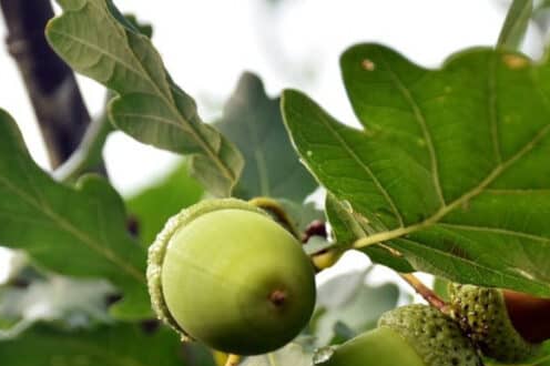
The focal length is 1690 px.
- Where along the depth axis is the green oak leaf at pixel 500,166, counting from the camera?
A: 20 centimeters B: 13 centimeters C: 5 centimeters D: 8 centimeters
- A
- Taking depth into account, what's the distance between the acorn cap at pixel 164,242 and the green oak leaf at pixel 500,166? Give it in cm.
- 4 centimeters
